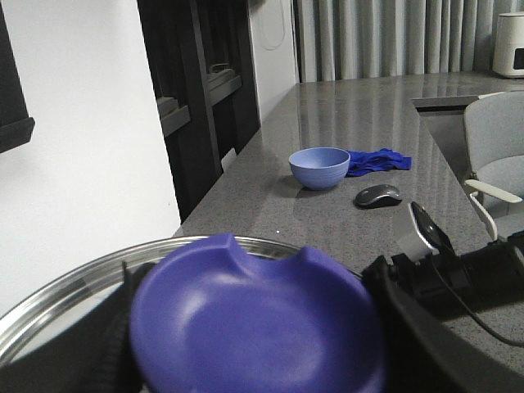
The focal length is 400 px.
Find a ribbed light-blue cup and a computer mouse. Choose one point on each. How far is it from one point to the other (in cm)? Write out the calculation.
Ribbed light-blue cup: pixel (328, 171), depth: about 89.8 cm
Computer mouse: pixel (381, 196), depth: about 82.9 cm
Offset across the image: about 10.9 cm
Depth offset = 89.8 - 82.9 = 6.9 cm
Straight-line distance = sqrt(offset across the image^2 + depth offset^2) = sqrt(10.9^2 + 6.9^2) = 12.9 cm
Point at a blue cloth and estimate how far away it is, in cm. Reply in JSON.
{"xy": [364, 163], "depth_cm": 102.2}
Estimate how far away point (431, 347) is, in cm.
7.1
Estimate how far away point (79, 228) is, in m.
0.542
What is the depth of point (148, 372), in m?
0.075
